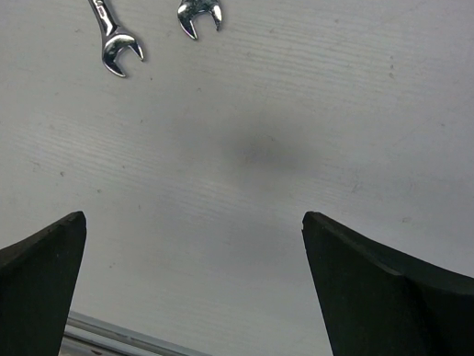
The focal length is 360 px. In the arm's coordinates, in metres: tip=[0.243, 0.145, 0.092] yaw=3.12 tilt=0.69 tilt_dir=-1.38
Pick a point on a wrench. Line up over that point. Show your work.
Wrench: at (116, 38)
Going straight down, the gripper lands at: (221, 173)
Offset right in the image ≈ -0.070 m
Offset up in the image ≈ 0.092 m
Image right, in the arm's axes = (cos(yaw), sin(yaw)) = (cos(3.12), sin(3.12)) = (-1.000, 0.022)
Image up, in the arm's axes = (-sin(yaw), cos(yaw)) = (-0.022, -1.000)
Move = offset right × image right + offset up × image up = -0.070 × (-1.000, 0.022) + 0.092 × (-0.022, -1.000) = (0.068, -0.094) m
Target = tip + move = (0.243, 0.145) + (0.068, -0.094) = (0.311, 0.051) m
Distance to move = √(0.068² + (-0.094)²) = 0.116 m
Lined up before moving (within 0.02 m)? 0.116 ≥ 0.02, so no
